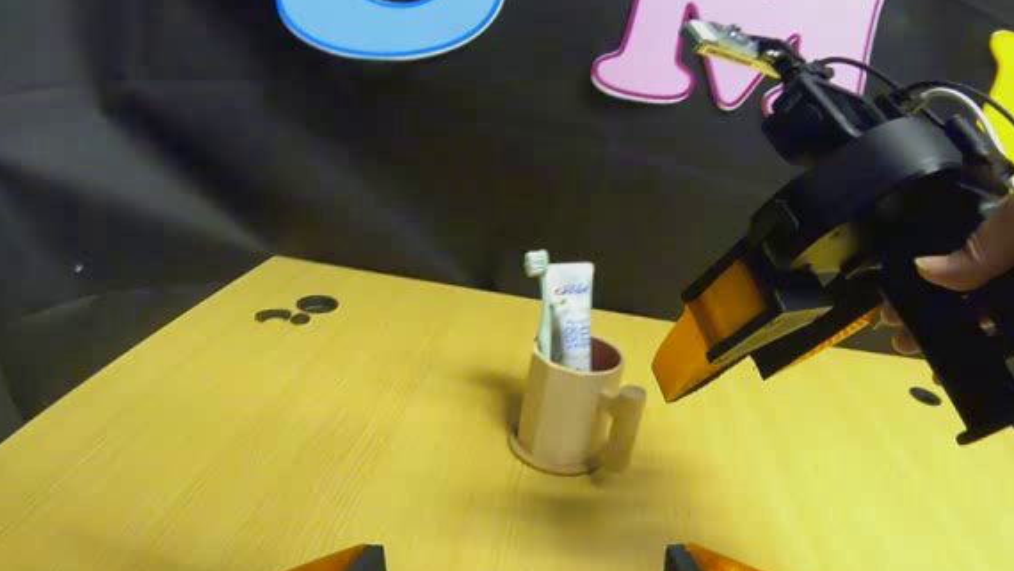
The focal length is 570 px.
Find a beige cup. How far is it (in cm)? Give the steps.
Position in the image: (577, 397)
Edges: (524, 393), (640, 422)
Size in pixels = √((640 - 524)² + (422 - 393)²) = 120 px
Actual size ≈ 9.1 cm
Distance from the camera = focal length × actual size / size in pixels = 570 × 9.1 / 120 = 43.2 cm
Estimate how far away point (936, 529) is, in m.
0.37
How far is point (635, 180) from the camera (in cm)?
67.8
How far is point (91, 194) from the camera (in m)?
0.56
